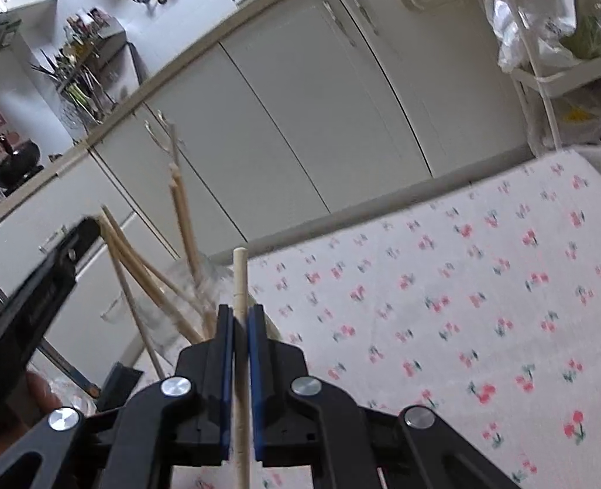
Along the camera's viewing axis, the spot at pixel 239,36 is 89.4 centimetres out.
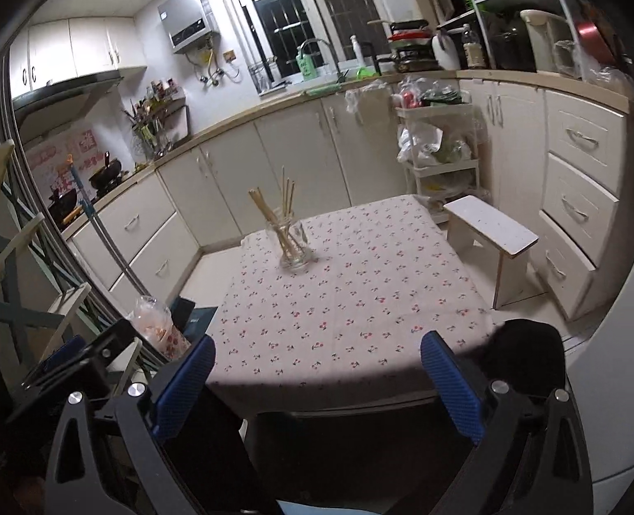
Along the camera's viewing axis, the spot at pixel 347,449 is 54.4 centimetres out.
